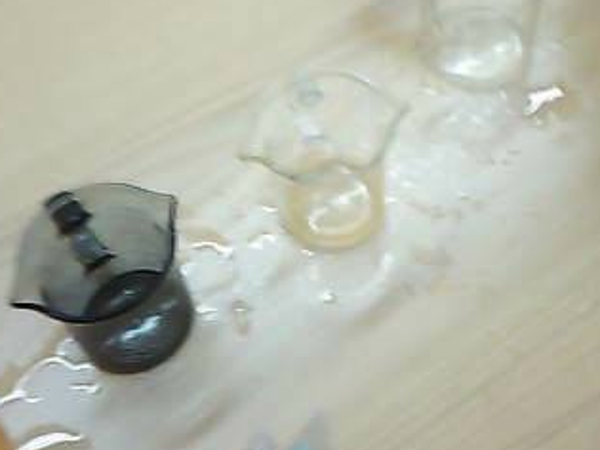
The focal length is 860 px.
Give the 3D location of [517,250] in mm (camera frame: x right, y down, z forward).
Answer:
(97, 12, 384)

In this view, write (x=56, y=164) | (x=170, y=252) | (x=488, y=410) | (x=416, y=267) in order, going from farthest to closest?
(x=56, y=164)
(x=416, y=267)
(x=488, y=410)
(x=170, y=252)

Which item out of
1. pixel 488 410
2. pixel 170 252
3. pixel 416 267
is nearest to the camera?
pixel 170 252

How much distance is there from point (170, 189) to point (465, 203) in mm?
140

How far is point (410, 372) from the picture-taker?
0.360 meters

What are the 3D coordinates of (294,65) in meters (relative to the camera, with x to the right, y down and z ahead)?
(-0.003, -0.083, 0.449)

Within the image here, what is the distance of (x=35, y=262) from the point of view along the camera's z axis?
34.2cm

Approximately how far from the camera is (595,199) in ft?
1.292

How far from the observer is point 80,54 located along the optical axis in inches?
18.25

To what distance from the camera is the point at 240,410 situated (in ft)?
1.177

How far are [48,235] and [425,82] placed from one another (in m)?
0.200

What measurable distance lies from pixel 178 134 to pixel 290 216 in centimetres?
7.6

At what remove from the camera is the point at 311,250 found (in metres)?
0.393

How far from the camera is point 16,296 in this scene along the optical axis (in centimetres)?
32.8

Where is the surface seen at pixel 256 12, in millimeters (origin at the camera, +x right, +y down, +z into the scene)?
(-24, -117, 470)

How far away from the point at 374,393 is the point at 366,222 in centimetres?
8.0

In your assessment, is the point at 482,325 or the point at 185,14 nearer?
the point at 482,325

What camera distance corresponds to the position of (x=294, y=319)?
0.377 m

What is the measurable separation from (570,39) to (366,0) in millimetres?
113

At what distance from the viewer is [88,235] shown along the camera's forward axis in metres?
0.360

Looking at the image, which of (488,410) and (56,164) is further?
(56,164)

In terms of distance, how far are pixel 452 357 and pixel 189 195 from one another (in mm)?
144

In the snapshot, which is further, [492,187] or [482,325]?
[492,187]
